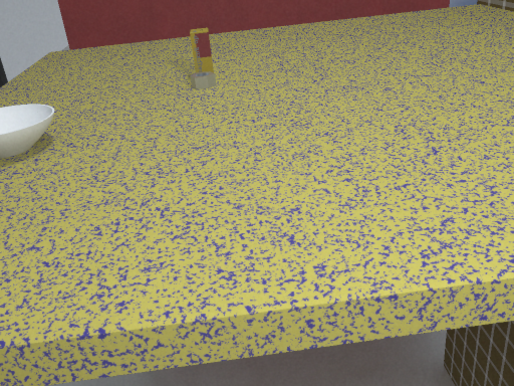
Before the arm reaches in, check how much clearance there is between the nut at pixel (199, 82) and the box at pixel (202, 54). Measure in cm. 1.6
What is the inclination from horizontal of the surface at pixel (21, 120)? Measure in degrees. 46
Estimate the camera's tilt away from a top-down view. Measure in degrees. 64
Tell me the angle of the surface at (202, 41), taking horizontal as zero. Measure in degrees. 90
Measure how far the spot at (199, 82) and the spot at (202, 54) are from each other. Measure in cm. 4.9
